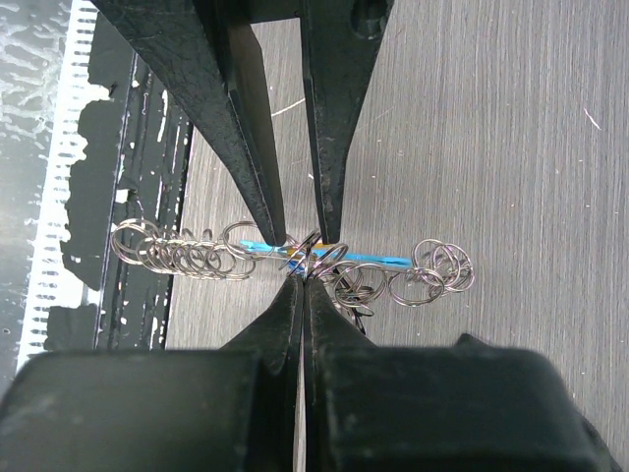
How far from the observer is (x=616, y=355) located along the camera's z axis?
346mm

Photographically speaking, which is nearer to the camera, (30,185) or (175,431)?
(175,431)

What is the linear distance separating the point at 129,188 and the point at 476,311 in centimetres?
33.7

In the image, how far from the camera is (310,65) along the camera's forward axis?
88 millimetres

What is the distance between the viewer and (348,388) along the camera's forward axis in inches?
1.32

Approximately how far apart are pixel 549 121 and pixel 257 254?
1.104 feet

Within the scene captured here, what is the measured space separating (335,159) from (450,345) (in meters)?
0.291

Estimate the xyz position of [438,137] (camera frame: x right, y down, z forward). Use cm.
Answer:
(12.1, -9.7, 36.0)

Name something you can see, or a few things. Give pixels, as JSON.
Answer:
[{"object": "keyring", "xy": [313, 258]}]

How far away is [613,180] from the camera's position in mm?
357

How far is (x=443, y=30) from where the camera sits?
367 millimetres

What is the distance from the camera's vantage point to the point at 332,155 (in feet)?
0.355

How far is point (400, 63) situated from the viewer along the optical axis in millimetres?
365

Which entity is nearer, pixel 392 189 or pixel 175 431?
pixel 175 431

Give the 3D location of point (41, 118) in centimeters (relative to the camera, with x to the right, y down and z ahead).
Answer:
(-25.1, -11.4, 35.8)

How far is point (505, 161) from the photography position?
359mm

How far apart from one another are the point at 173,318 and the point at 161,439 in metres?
0.341

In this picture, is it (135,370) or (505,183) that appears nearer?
(135,370)
